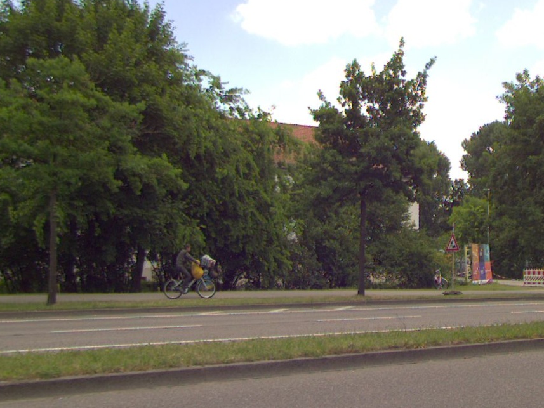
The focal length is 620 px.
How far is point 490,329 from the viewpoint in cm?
879

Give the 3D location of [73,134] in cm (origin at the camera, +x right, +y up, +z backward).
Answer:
(-576, 195, -1952)

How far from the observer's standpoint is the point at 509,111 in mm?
25229

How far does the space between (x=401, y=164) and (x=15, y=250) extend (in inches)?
600

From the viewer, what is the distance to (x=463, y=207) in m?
61.3

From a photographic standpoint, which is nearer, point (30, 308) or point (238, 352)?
point (238, 352)

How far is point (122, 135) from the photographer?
19.0 metres

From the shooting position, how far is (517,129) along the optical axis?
25463mm

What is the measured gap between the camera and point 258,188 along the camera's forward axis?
1062 inches

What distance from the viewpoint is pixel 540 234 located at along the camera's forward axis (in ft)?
82.9

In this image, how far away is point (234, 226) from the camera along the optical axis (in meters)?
27.0

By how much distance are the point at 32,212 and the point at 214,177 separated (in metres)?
7.30

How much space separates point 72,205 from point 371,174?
10810mm

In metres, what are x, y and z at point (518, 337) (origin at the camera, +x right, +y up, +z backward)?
(3.60, -1.87, -8.68)

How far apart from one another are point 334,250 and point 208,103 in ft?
30.5

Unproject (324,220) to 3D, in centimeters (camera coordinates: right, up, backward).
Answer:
(278, -82, -3238)

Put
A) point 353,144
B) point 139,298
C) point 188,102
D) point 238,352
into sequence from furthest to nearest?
point 188,102, point 353,144, point 139,298, point 238,352

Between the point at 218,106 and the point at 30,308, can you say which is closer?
the point at 30,308

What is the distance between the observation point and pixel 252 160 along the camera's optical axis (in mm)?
26477

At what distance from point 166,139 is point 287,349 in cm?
2106

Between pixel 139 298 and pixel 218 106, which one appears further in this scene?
pixel 218 106

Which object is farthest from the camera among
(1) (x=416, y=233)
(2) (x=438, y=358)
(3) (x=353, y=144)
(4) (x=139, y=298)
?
(1) (x=416, y=233)

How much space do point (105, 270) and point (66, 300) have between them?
340 inches
